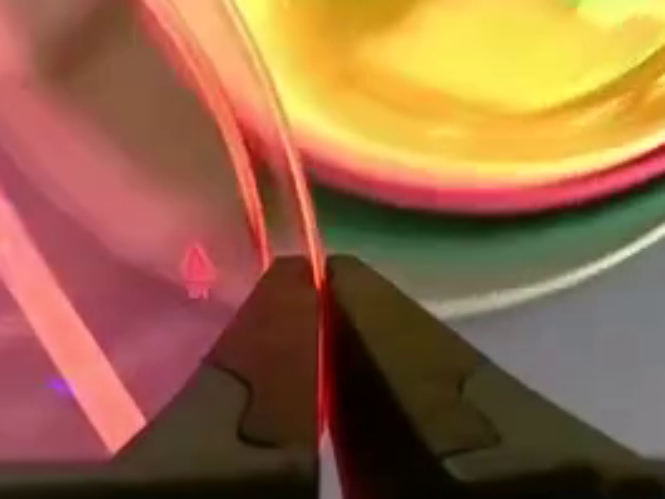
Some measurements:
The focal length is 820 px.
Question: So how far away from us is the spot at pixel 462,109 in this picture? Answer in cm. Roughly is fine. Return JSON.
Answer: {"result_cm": 21}

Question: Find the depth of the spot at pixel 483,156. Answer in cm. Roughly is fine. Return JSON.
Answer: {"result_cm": 20}

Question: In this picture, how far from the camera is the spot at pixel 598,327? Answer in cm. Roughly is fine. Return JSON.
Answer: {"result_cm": 23}

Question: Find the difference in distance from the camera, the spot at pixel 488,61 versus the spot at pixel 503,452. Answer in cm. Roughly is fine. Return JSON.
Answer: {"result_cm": 16}

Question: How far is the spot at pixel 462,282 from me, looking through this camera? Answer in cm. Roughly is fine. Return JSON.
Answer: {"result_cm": 21}

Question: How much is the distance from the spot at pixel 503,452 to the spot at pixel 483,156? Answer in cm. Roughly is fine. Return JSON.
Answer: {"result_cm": 15}

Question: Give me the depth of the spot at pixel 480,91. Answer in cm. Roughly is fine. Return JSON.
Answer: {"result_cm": 22}

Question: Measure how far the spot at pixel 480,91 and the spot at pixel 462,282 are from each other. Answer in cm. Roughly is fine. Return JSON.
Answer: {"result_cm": 5}

